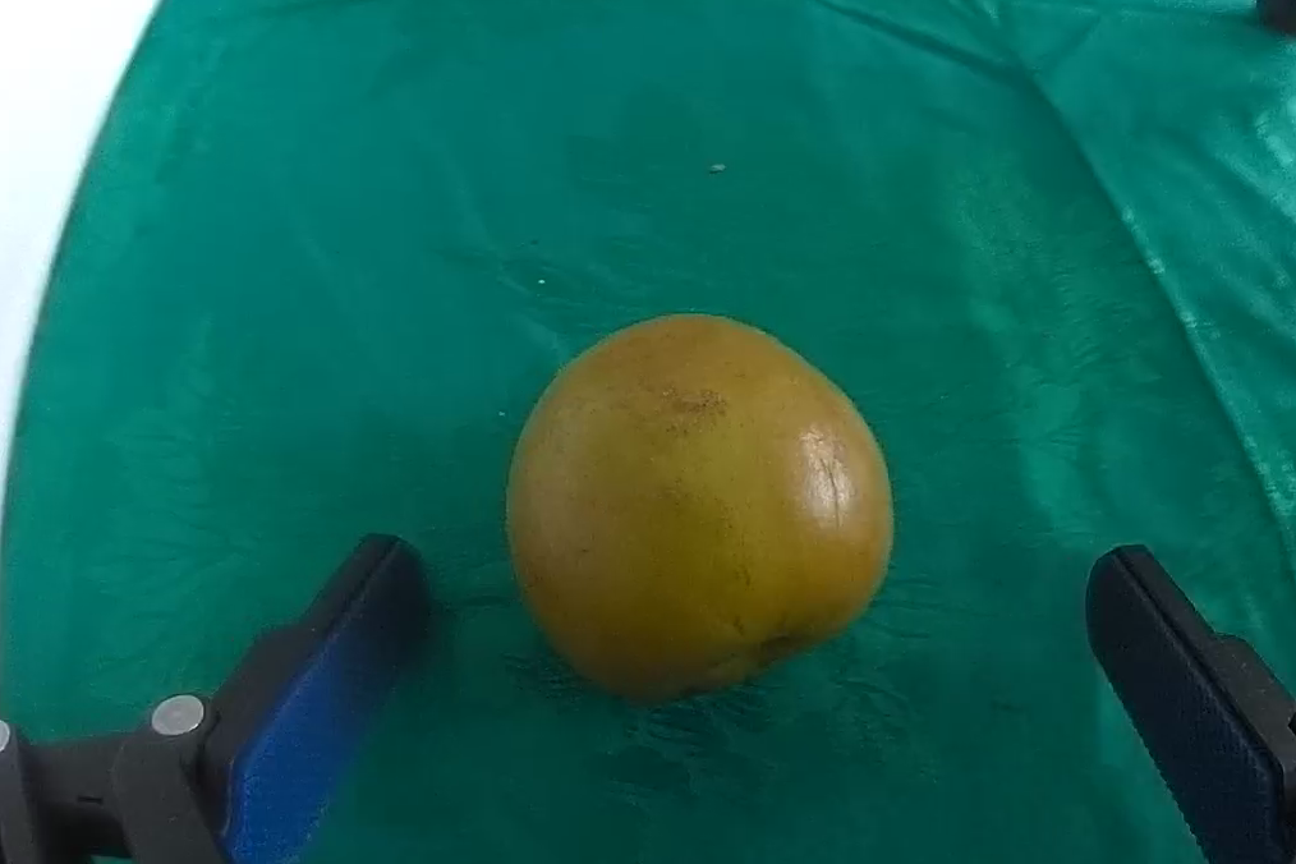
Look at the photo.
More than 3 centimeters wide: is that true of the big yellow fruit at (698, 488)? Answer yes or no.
yes
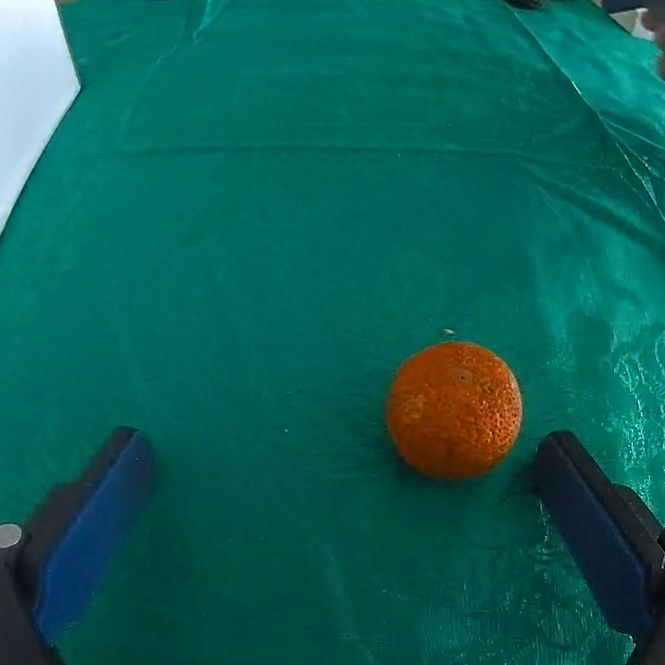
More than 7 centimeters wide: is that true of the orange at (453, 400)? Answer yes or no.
no
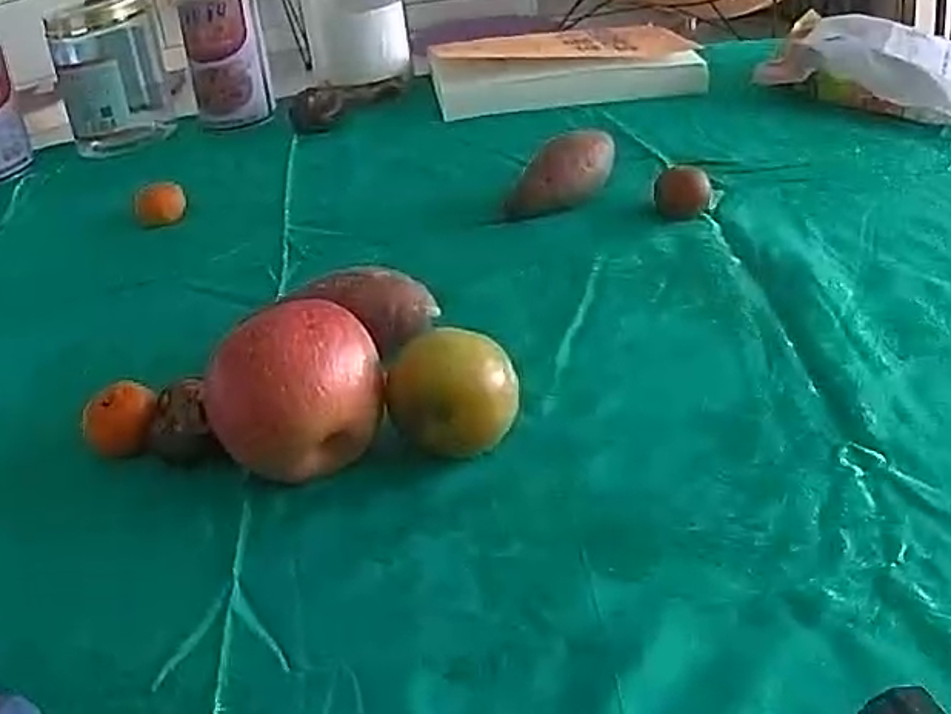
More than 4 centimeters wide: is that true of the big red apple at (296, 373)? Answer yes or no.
yes
